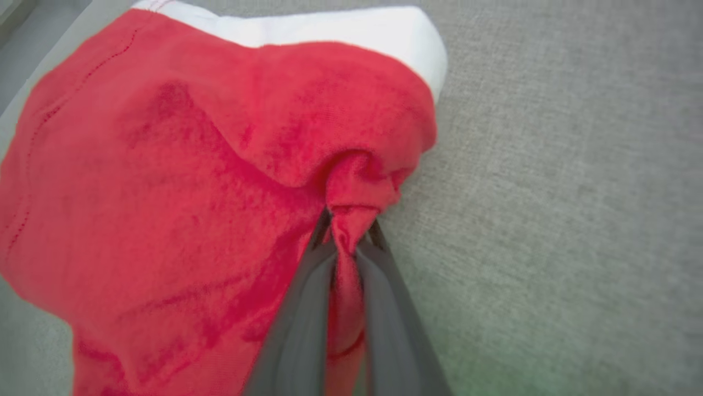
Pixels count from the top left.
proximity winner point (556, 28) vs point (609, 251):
point (609, 251)
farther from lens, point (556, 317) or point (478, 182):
point (478, 182)
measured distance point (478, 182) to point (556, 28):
8.4 cm
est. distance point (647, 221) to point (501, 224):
4.4 cm
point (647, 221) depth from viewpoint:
8.1 cm
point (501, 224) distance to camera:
9.2 cm
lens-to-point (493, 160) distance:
10.1 cm
